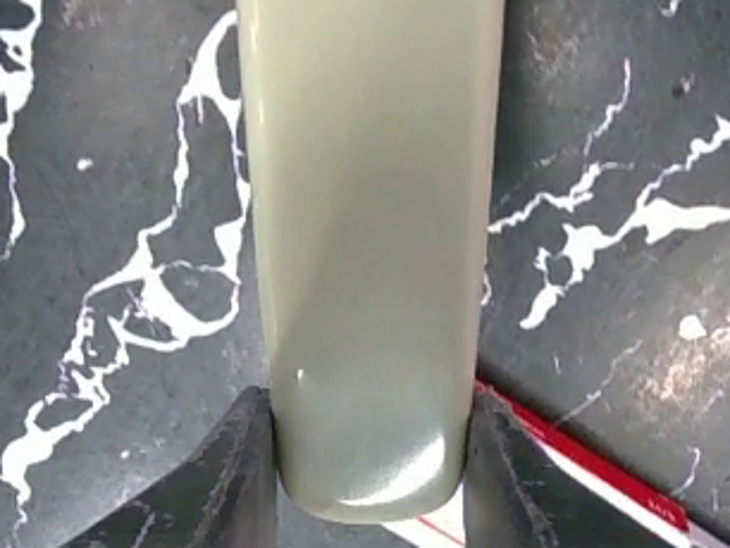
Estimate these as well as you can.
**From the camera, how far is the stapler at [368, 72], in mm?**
97 millimeters

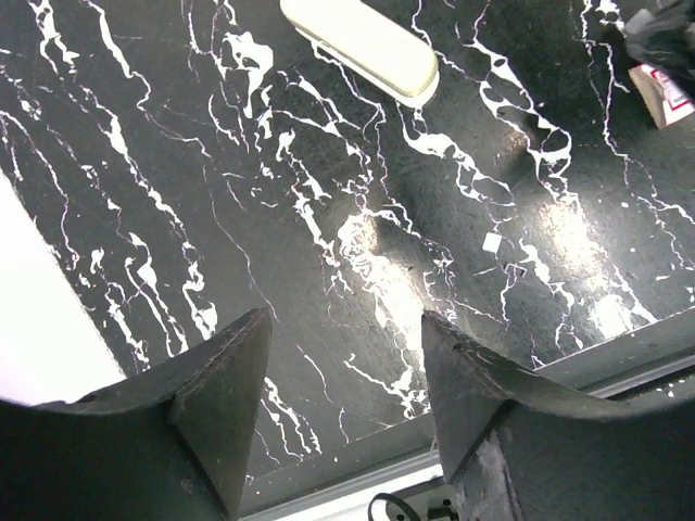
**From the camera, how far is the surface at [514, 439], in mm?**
68 millimeters

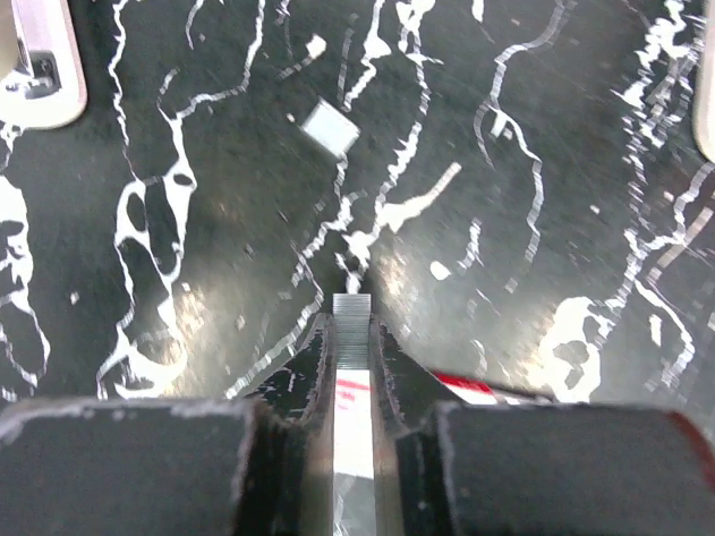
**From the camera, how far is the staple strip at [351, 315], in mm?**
153 millimeters

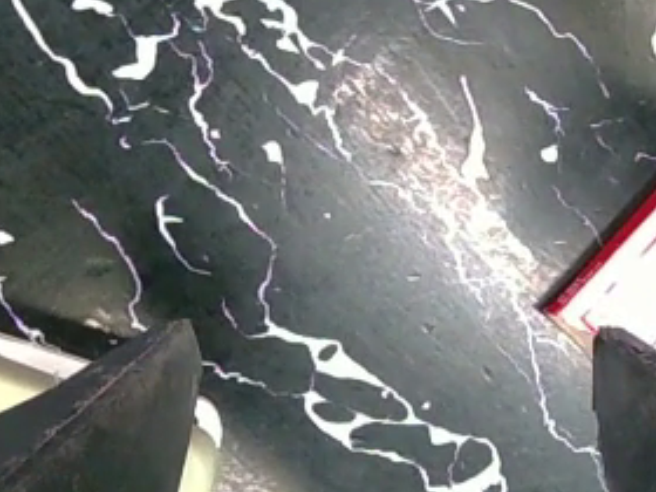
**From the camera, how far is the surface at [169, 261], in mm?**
285 millimeters

